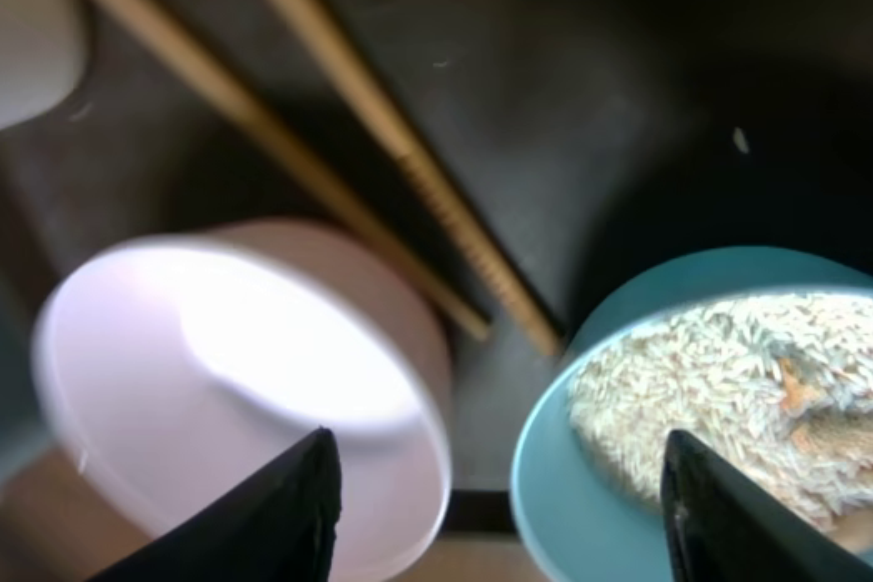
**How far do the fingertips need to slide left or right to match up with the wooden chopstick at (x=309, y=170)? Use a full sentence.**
The side offset from the fingertips to the wooden chopstick at (x=309, y=170) works out to 5 cm to the left.

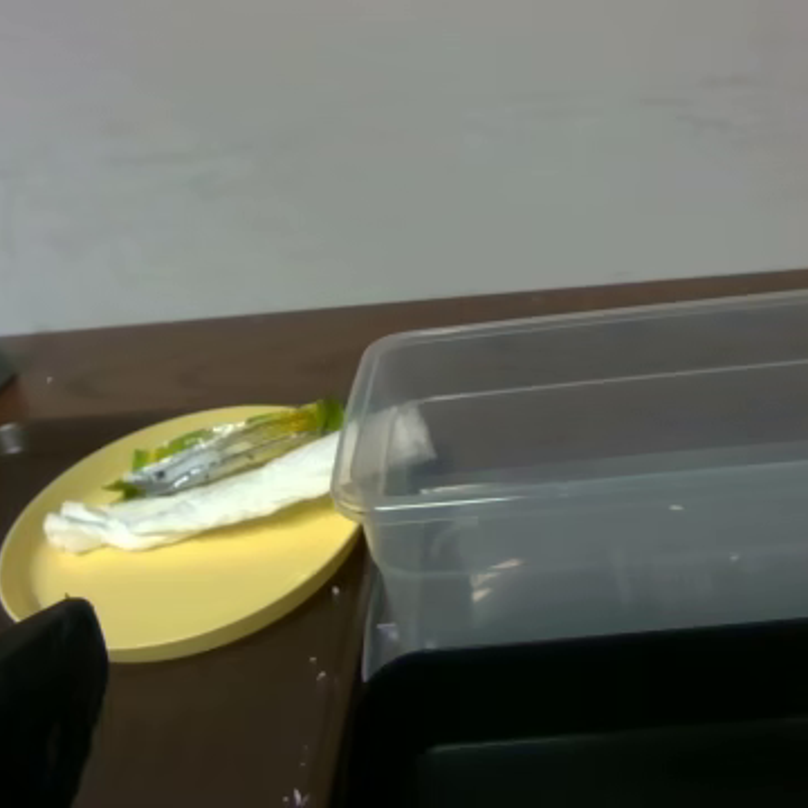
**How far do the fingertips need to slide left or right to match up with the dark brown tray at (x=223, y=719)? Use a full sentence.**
The side offset from the fingertips to the dark brown tray at (x=223, y=719) works out to 9 cm to the left.

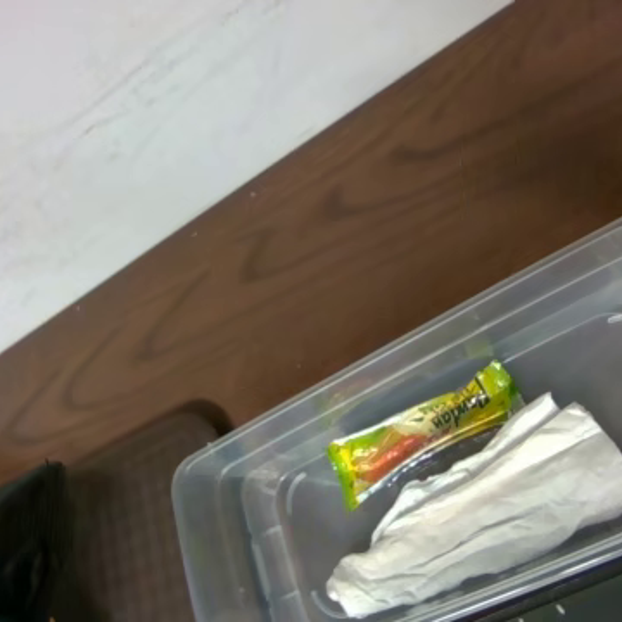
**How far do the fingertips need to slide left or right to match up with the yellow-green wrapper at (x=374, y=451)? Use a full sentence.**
The side offset from the fingertips to the yellow-green wrapper at (x=374, y=451) works out to 2 cm to the right.

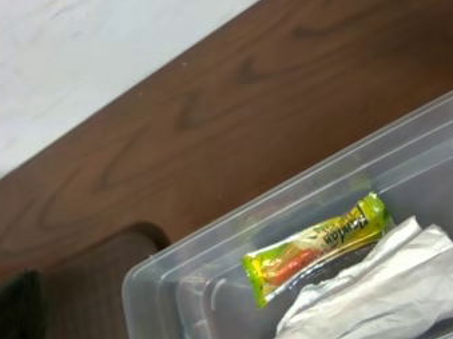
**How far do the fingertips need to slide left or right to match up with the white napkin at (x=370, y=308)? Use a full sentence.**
The side offset from the fingertips to the white napkin at (x=370, y=308) works out to 9 cm to the right.

